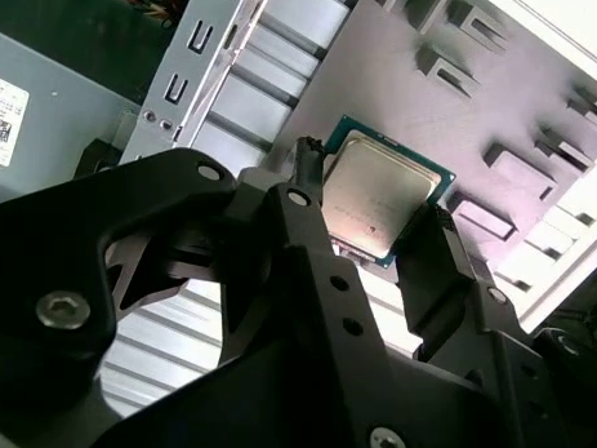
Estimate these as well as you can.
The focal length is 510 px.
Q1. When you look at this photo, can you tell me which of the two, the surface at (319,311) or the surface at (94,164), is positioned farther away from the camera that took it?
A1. surface at (94,164)

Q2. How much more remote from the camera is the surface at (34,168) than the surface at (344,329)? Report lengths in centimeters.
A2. 15.4

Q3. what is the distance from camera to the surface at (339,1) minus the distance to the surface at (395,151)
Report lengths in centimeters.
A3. 19.9

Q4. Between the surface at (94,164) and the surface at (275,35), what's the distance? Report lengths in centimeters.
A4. 18.4

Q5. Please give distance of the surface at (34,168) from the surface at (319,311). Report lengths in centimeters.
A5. 19.7

